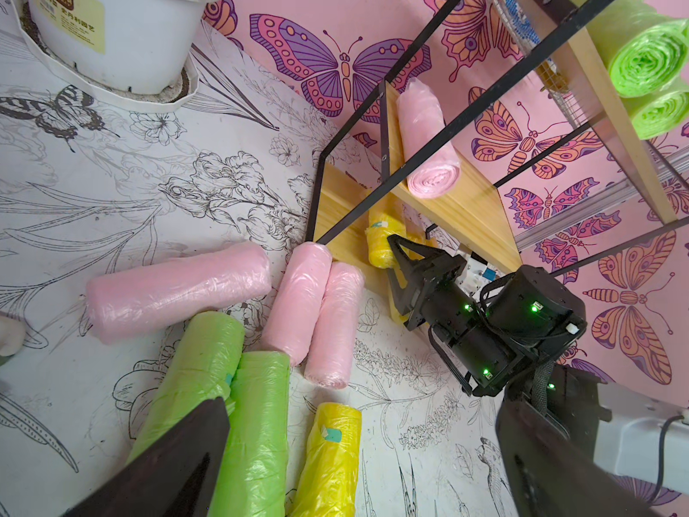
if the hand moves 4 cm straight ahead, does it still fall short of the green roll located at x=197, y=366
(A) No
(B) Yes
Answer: B
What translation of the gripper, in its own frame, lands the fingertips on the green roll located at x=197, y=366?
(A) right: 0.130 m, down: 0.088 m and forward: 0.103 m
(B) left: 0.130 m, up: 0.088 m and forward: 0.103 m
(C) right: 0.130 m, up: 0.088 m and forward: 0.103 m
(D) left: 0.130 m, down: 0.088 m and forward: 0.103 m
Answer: D
